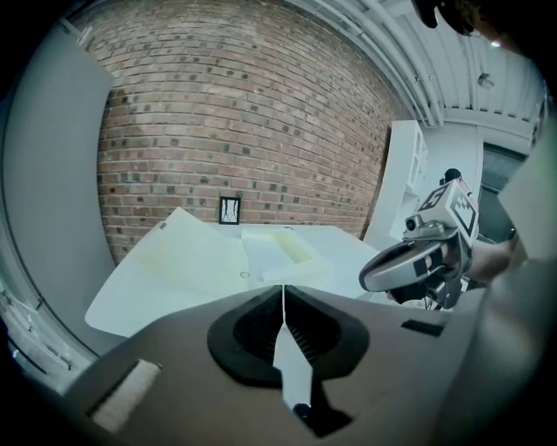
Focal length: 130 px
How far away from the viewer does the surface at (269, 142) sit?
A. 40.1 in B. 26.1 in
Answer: B. 26.1 in
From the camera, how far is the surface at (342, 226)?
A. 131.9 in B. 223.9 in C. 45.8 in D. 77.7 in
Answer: C. 45.8 in
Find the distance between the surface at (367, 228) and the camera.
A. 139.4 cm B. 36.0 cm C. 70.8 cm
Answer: A. 139.4 cm
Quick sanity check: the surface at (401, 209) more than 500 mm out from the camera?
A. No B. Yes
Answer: B. Yes
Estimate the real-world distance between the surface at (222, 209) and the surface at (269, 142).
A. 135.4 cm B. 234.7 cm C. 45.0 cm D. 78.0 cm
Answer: C. 45.0 cm
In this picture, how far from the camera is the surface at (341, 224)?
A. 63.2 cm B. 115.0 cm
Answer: B. 115.0 cm
